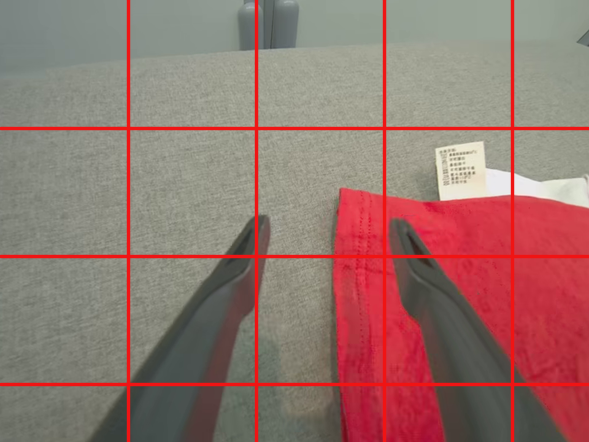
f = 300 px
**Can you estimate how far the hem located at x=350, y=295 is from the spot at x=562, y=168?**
About 19.9 cm

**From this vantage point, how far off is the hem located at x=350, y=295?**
About 13.7 cm

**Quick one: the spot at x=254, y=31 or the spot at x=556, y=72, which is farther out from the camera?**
The spot at x=254, y=31

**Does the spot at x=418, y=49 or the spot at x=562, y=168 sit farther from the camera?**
The spot at x=418, y=49

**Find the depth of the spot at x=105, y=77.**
About 18.8 cm

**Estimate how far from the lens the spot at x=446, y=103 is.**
About 21.6 cm

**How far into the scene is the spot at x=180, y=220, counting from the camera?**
About 14.9 cm

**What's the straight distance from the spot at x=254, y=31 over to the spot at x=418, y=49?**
About 30.7 cm

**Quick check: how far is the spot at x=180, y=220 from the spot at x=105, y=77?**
About 11.5 cm

